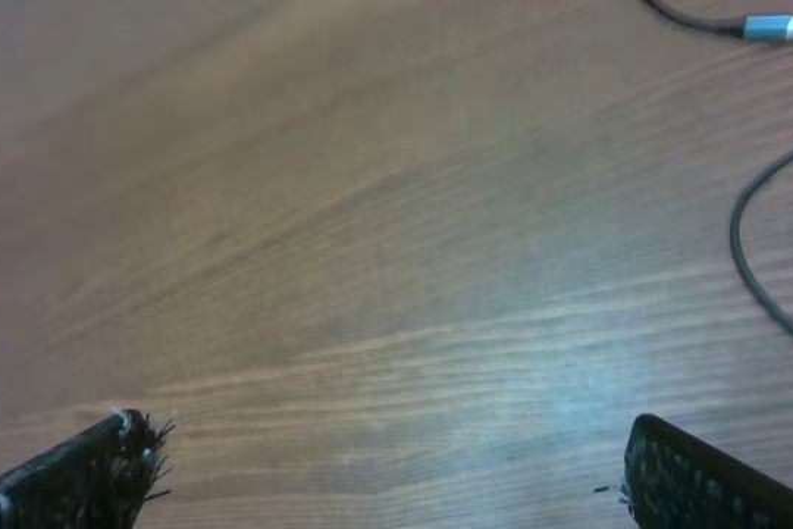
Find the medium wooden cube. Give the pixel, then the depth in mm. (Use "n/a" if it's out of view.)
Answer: n/a
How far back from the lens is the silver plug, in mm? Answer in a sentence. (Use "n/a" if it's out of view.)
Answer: From the look of it, the silver plug is 271 mm from the camera.
